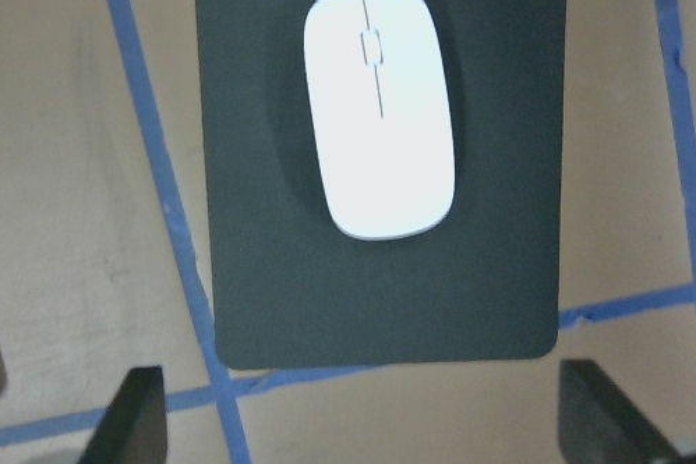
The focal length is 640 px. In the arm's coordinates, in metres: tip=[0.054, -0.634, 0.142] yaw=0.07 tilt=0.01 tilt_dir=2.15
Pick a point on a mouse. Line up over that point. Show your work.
Mouse: at (373, 63)
Spot straight below the gripper: (338, 241)
Error right in the image: about 0.016 m
Error up in the image: about 0.082 m
Image right, in the arm's axes = (cos(yaw), sin(yaw)) = (cos(0.07), sin(0.07)) = (0.998, 0.070)
Image up, in the arm's axes = (-sin(yaw), cos(yaw)) = (-0.070, 0.998)
Move = error right * image right + error up * image up = 0.016 * (0.998, 0.070) + 0.082 * (-0.070, 0.998) = (0.010, 0.083) m
New position = tip + move = (0.054, -0.634) + (0.010, 0.083) = (0.064, -0.551) m
Distance to move = sqrt(0.010^2 + 0.083^2) = 0.084 m
Lined up to begin with (within 0.02 m)? 0.084 >= 0.02, so no
